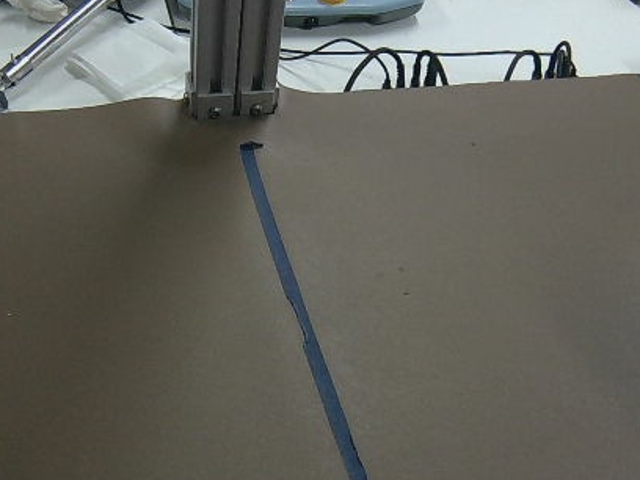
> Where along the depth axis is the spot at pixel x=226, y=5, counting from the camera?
About 49.4 cm.
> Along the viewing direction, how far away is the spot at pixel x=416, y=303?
About 47.2 cm.
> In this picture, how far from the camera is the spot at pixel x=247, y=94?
About 55.1 cm.
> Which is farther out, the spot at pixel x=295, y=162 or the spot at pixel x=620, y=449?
The spot at pixel x=295, y=162.
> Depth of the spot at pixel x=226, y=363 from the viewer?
About 42.1 cm.
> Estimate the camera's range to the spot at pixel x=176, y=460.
About 37.6 cm.
